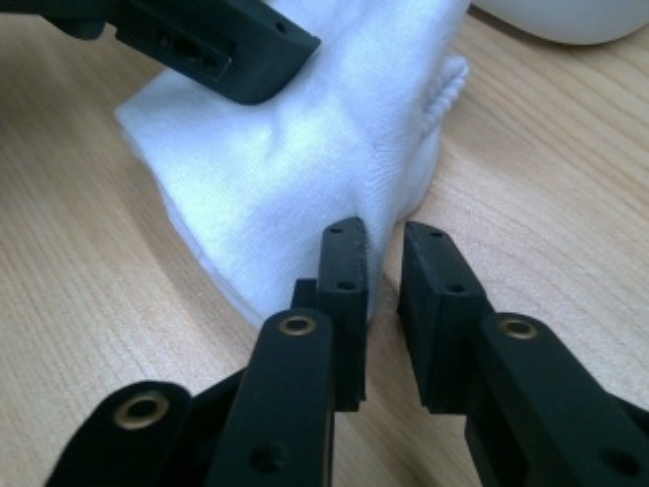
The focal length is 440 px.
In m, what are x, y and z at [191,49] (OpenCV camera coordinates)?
(-0.035, -0.052, 0.119)

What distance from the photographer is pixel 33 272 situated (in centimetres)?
13.1

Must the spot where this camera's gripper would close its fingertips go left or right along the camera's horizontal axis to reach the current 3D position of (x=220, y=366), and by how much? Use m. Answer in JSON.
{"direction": "left", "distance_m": 0.041}

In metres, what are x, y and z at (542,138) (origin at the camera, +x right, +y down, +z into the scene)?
(0.066, -0.031, 0.129)

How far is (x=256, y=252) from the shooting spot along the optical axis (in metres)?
0.102

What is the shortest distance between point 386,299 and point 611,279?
60 millimetres

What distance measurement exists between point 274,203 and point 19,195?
94 millimetres

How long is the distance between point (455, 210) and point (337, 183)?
0.040m

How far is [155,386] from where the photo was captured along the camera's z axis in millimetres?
62

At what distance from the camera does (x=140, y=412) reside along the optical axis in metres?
0.059

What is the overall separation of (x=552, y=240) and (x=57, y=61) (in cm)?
18.4

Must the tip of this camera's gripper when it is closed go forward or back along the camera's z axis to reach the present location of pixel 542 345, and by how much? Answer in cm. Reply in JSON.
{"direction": "back", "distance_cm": 4.9}

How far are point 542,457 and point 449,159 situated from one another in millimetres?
97

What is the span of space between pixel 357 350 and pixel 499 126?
93mm

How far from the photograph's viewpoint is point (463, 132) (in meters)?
0.134

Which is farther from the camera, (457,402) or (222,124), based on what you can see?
(222,124)

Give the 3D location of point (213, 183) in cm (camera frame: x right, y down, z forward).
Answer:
(-2.8, -1.5, 11.5)

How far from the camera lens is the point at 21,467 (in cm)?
10.8

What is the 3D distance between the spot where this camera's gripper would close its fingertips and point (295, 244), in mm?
24

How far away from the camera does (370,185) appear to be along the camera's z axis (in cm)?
10.0

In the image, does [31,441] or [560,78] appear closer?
[31,441]

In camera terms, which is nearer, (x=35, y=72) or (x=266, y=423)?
(x=266, y=423)

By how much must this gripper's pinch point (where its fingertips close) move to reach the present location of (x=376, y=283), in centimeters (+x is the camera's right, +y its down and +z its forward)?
(-0.3, 0.2, -1.5)

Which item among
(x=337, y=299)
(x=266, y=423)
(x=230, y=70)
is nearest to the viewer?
(x=266, y=423)

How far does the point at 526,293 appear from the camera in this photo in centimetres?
11.0

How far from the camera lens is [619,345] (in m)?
0.101

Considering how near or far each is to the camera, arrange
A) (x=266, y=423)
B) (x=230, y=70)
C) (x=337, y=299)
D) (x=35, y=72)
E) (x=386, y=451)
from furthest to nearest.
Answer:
(x=35, y=72) > (x=230, y=70) > (x=386, y=451) > (x=337, y=299) > (x=266, y=423)
